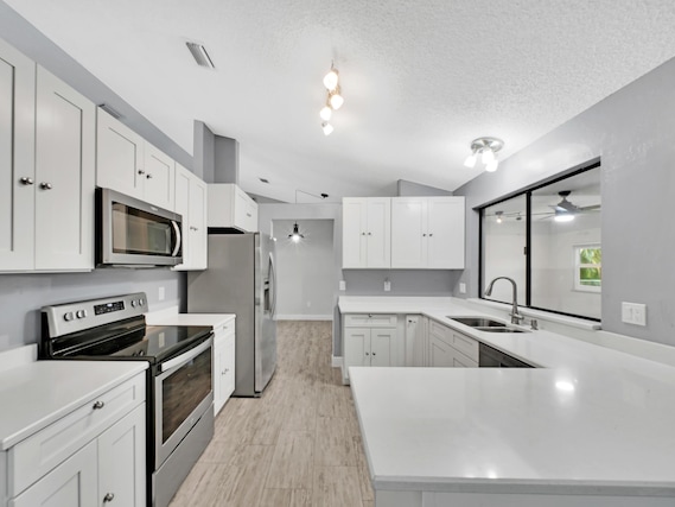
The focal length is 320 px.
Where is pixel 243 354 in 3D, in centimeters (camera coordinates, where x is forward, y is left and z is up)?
(319, 94, -101)

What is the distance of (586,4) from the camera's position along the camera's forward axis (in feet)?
4.27

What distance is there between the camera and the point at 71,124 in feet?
4.77

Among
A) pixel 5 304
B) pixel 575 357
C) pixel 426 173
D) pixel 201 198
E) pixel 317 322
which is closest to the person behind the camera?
pixel 5 304

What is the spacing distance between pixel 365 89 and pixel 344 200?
1742mm

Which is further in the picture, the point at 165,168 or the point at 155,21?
the point at 165,168

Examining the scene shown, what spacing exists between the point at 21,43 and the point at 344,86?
1.84 m

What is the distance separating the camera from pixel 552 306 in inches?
112

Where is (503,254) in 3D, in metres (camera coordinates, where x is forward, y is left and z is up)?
(3.56, -1.77, -0.01)

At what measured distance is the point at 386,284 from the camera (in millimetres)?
4079

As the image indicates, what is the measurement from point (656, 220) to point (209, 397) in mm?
2861

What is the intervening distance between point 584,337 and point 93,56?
358 centimetres

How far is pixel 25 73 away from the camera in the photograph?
121 centimetres

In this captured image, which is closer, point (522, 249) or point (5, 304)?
point (5, 304)

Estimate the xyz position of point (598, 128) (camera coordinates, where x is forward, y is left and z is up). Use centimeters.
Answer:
(197, -151, 73)

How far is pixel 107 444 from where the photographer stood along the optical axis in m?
1.29

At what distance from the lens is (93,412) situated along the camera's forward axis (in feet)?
3.98

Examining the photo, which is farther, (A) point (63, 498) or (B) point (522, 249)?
(B) point (522, 249)

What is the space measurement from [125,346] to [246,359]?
1.46 metres

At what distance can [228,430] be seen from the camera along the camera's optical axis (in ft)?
8.43

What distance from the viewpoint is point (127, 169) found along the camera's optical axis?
6.16 ft

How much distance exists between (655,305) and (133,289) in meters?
3.18

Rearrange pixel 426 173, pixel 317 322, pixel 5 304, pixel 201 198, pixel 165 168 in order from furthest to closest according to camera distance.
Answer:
pixel 317 322, pixel 426 173, pixel 201 198, pixel 165 168, pixel 5 304
